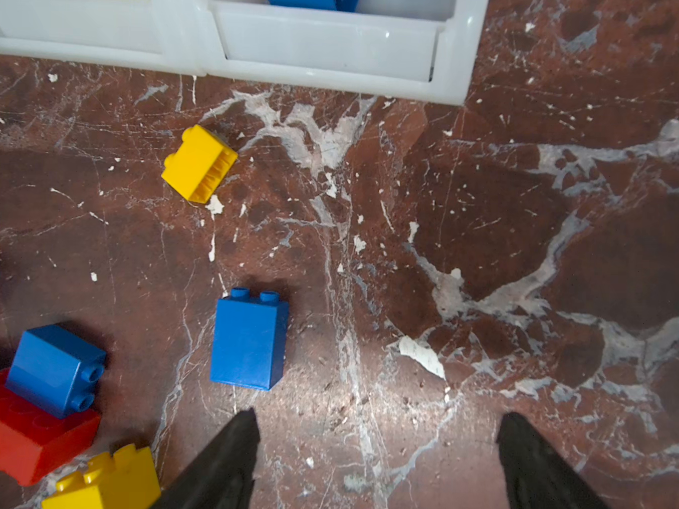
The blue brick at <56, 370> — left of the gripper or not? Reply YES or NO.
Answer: YES
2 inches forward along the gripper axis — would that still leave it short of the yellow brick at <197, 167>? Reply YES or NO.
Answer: YES
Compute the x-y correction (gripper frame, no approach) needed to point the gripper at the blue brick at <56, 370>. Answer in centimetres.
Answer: To center the blue brick at <56, 370> on the tool axis, the gripper moves 16.7 centimetres to the left and 5.4 centimetres down.
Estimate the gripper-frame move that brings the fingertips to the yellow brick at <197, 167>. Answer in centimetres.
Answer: Shift 8.7 centimetres to the left, 3.8 centimetres up and 10.6 centimetres forward.
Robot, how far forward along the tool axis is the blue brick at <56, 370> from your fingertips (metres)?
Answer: The blue brick at <56, 370> is 0.070 metres ahead.
